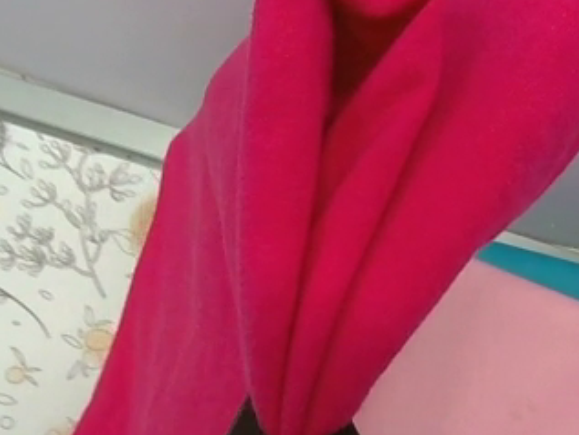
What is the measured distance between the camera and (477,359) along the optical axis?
0.317 m

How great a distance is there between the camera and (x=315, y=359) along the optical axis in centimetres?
10.7

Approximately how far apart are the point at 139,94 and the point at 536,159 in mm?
290

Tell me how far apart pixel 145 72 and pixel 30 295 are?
4.83 inches

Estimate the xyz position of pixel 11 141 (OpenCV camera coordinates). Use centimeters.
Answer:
(-14.5, -3.9, 38.5)

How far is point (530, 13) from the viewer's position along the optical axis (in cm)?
11.8

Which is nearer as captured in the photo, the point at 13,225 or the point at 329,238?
the point at 329,238

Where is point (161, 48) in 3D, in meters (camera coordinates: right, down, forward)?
(-0.058, -0.075, 0.337)

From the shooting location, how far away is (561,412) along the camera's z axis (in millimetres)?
311

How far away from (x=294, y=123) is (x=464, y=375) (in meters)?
0.231

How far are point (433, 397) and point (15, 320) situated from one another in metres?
0.204

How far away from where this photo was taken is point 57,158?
383 mm

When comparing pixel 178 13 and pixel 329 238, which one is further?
pixel 178 13

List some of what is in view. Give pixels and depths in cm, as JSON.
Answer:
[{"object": "folded light pink t-shirt", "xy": [543, 413], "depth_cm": 31.0}, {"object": "red t-shirt", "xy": [324, 212], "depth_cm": 11.2}]

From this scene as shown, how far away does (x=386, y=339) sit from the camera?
11.0cm

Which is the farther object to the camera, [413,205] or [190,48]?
[190,48]

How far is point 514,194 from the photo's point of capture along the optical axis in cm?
11.6

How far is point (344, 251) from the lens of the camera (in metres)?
0.110
